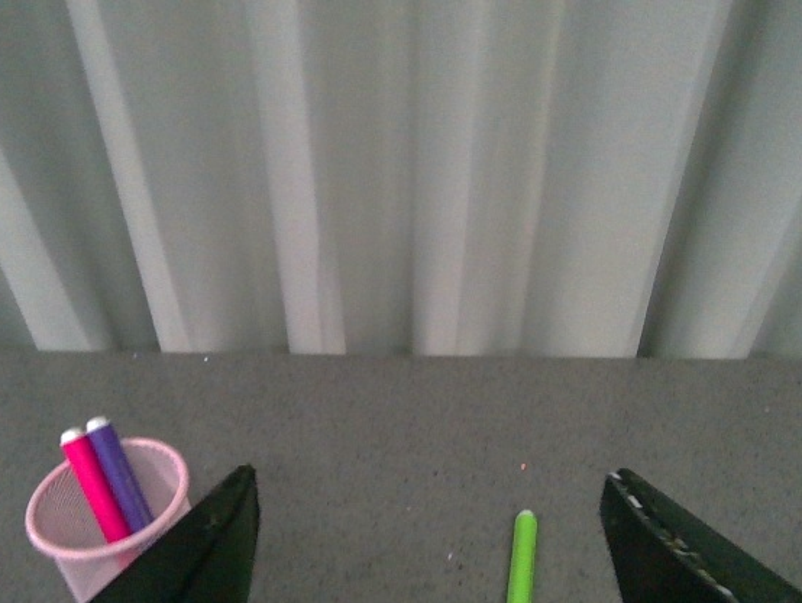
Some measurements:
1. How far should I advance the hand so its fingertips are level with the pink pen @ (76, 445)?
~17.1 centimetres
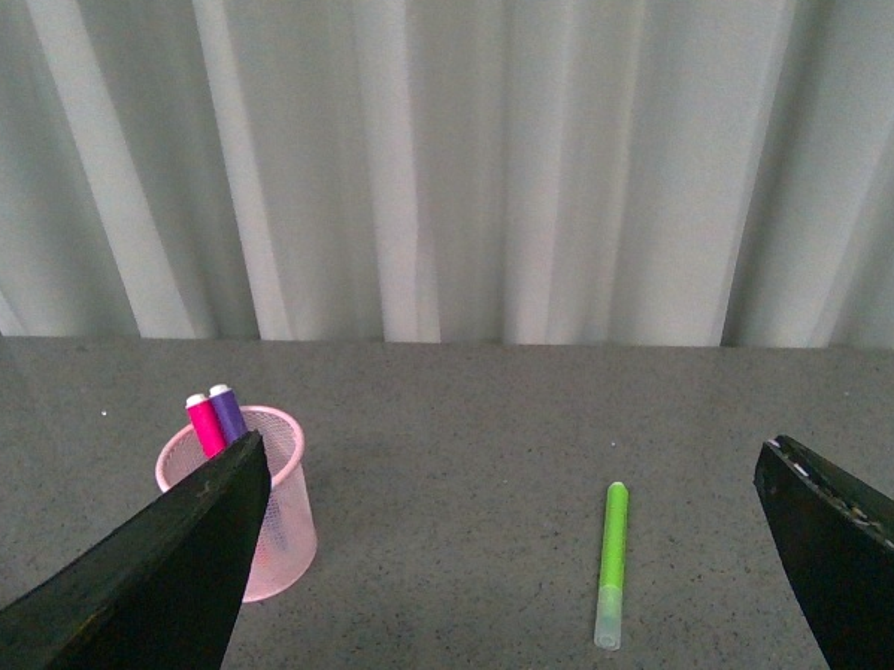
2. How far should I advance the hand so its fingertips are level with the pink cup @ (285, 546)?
~17.2 centimetres
